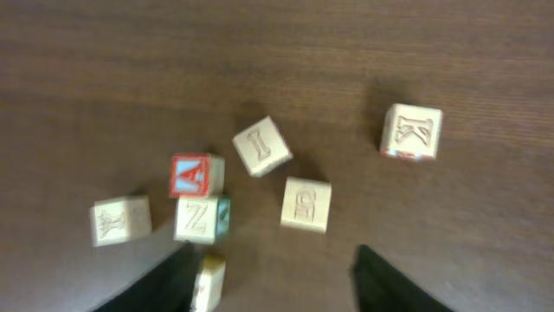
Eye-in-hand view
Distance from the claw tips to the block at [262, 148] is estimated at 11 cm.
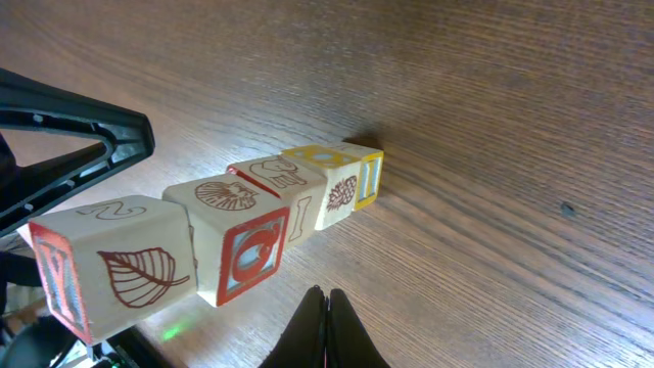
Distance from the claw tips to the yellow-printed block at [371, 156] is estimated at 10 cm.
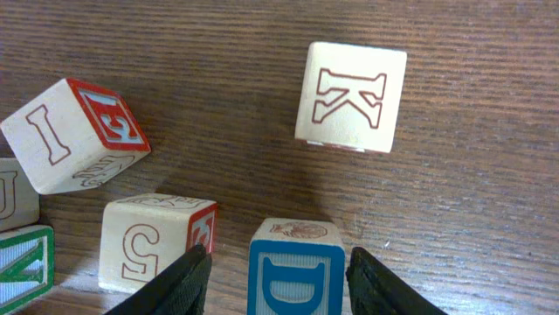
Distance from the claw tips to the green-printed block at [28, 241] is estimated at 11 cm.
